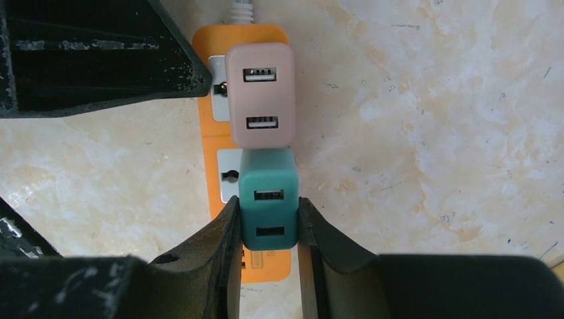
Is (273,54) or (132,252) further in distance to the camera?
(132,252)

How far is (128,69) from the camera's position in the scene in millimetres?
112

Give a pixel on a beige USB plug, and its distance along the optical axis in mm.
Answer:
(260, 96), 106 mm

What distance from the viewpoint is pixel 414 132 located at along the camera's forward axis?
0.642 ft

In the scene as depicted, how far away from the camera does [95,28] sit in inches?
3.84

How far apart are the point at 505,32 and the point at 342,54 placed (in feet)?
0.339

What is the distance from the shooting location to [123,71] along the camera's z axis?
11.1 cm

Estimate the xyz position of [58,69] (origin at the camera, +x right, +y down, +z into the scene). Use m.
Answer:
(-0.075, -0.031, 0.096)

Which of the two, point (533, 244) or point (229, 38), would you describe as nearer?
point (229, 38)

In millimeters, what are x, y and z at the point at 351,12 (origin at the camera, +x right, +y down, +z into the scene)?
(41, -87, 168)

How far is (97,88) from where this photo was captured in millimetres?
107

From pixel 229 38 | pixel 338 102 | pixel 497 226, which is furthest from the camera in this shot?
pixel 497 226

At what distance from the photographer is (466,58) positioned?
0.181 meters

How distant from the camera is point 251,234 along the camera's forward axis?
0.127 metres

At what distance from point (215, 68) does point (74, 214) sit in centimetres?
15.2

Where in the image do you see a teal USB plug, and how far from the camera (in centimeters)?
[268, 199], 12.2 centimeters

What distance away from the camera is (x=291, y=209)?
0.123 meters

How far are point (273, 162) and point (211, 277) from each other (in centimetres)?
6.5

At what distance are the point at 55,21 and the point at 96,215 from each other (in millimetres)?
152
